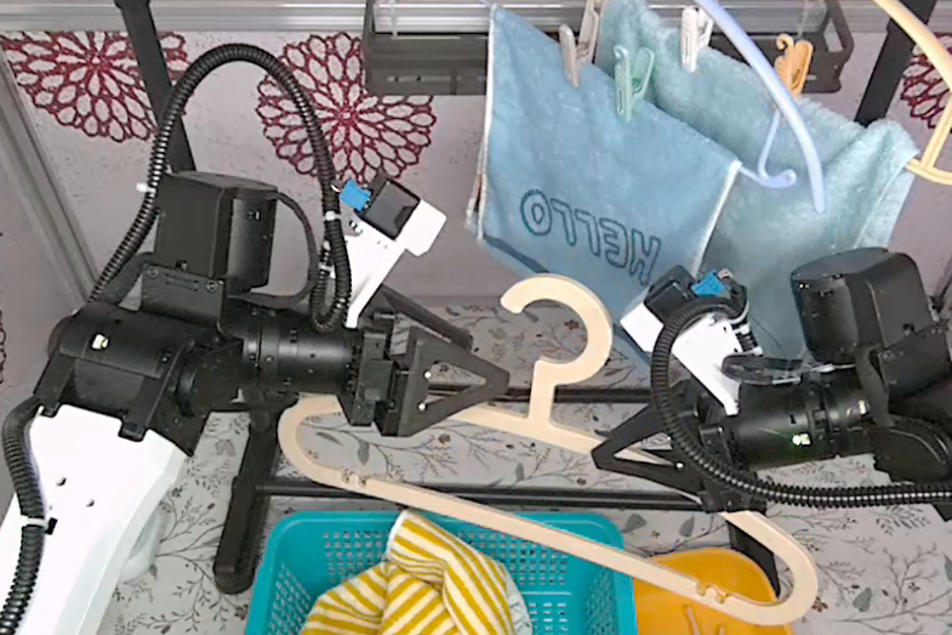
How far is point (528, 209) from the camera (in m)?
0.85
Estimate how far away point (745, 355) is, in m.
0.56
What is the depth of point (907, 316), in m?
0.50
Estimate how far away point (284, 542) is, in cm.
89.3
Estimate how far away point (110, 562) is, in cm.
45.2
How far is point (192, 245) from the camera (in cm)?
49.5
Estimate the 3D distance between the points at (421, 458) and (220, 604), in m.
0.28
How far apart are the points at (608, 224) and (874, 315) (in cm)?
32.4
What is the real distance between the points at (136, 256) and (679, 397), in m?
0.34
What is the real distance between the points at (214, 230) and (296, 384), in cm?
11.0
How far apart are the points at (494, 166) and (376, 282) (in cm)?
33.6
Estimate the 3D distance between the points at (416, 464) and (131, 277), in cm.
59.1
